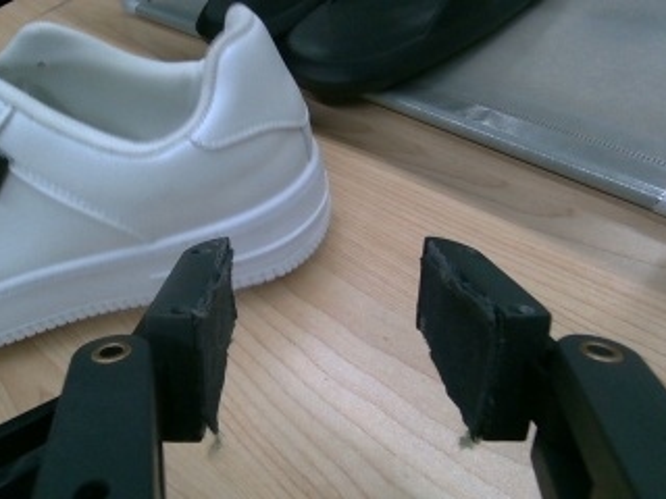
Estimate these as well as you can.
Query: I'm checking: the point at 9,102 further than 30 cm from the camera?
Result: no
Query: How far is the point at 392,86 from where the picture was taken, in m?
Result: ~0.286 m
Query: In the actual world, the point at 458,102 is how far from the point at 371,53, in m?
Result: ~0.059 m
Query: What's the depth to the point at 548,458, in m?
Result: ~0.072 m
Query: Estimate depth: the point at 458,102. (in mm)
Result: ~274 mm
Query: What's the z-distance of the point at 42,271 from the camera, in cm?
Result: ~17.8 cm
